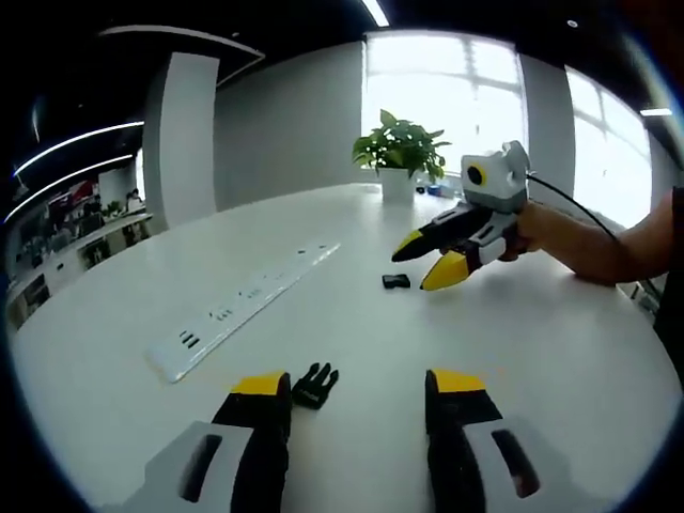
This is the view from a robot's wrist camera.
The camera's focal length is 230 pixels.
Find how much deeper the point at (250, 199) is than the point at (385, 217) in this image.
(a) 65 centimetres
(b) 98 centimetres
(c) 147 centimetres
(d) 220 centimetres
(d)
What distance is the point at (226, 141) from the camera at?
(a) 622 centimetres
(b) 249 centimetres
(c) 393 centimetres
(b)
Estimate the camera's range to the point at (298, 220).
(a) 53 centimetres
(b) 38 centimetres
(a)
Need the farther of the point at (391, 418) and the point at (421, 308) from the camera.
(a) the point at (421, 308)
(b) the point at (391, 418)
(a)
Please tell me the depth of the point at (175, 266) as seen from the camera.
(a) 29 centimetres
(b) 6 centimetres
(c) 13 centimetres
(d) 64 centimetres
(a)
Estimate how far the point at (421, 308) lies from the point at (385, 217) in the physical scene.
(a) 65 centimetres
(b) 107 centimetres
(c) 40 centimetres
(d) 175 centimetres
(c)
